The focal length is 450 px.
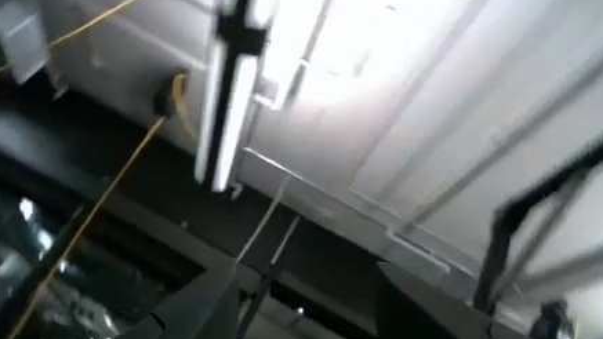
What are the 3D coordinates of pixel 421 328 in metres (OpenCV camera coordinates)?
(0.021, 0.028, 0.080)

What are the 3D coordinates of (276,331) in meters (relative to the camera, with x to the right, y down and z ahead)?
(-0.120, 0.780, 2.094)

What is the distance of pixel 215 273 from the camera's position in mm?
95

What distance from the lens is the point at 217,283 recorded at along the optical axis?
8.8 centimetres

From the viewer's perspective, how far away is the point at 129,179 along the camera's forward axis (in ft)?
6.85

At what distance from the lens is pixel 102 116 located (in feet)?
7.19

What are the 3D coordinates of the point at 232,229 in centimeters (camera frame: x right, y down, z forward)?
(-33.4, 29.0, 211.8)

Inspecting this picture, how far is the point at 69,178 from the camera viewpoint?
2.01m

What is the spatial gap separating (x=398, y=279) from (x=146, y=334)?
0.05m

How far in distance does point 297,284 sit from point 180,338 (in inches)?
80.35

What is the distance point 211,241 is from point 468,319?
2068mm

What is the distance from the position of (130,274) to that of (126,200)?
0.36 m

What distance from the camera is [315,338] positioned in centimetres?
212.6

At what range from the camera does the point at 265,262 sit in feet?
6.80

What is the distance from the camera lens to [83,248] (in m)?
2.04

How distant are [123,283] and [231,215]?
610 mm

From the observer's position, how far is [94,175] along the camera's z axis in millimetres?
2056
